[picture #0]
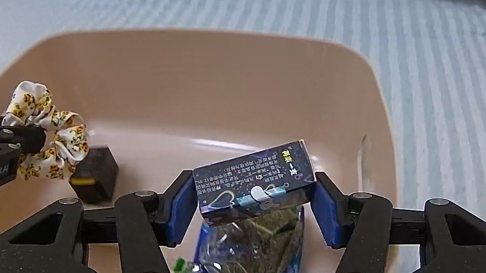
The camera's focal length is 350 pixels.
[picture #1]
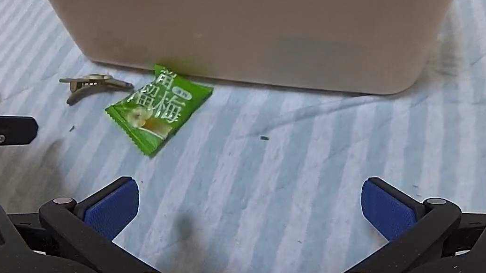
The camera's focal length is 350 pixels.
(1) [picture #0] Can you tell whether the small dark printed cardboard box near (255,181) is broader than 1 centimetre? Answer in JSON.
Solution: {"result": true}
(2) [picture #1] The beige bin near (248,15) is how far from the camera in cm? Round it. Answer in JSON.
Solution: {"result_cm": 18}
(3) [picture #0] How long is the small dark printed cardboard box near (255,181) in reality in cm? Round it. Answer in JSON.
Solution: {"result_cm": 4}
